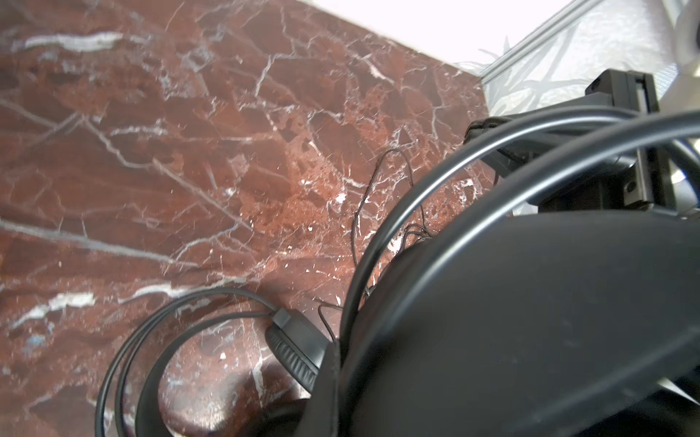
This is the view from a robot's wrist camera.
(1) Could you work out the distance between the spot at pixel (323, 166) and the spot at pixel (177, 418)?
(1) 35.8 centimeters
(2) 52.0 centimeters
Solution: (1) 35.8 centimeters
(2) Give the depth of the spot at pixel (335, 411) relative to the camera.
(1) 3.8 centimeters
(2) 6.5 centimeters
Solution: (2) 6.5 centimeters
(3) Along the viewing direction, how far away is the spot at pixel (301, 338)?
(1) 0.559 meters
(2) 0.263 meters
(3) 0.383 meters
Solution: (2) 0.263 meters
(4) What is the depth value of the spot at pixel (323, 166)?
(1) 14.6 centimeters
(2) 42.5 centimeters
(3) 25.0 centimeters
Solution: (2) 42.5 centimeters
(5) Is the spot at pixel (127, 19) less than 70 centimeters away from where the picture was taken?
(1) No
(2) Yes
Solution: (2) Yes
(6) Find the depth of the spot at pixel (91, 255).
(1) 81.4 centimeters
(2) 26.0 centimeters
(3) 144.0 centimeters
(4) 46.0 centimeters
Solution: (2) 26.0 centimeters
